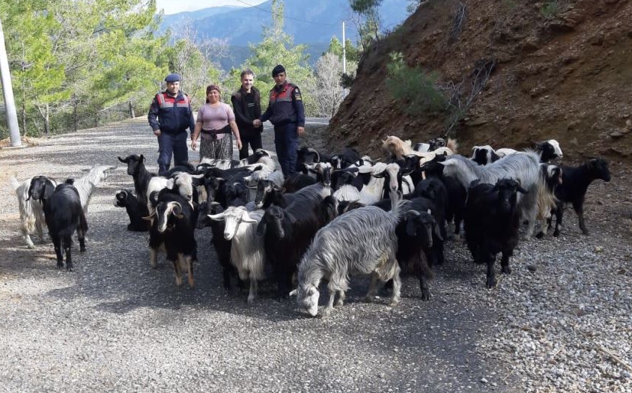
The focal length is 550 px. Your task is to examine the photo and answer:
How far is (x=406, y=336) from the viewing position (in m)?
5.32

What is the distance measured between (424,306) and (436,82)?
29.6ft

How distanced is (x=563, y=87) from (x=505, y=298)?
7.10m

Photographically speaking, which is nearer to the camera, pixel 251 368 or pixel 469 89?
pixel 251 368

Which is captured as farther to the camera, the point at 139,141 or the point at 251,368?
the point at 139,141

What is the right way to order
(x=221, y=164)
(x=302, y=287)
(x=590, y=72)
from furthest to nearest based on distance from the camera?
(x=590, y=72) → (x=221, y=164) → (x=302, y=287)

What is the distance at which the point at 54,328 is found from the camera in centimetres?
562

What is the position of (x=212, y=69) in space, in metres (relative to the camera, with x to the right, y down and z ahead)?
(-9.08, -11.08, 47.83)

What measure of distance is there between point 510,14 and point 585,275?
9071mm

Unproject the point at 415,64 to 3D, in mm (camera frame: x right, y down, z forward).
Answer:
(2829, -3761, 15670)

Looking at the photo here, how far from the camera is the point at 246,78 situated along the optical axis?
365 inches

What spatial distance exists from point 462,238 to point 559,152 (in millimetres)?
2391

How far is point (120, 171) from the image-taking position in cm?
1420

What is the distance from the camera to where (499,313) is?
18.7 ft

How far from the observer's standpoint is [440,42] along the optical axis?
50.2 ft

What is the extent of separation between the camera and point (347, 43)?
48058 mm

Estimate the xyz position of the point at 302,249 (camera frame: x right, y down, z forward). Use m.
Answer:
(-0.16, 0.62, 6.35)

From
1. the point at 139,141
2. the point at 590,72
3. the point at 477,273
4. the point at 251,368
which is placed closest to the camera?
the point at 251,368

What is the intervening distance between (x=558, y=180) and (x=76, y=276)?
21.8 ft

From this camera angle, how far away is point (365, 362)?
4860mm

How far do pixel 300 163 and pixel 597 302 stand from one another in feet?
16.2

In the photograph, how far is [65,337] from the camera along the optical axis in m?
5.42

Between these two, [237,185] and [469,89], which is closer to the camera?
[237,185]
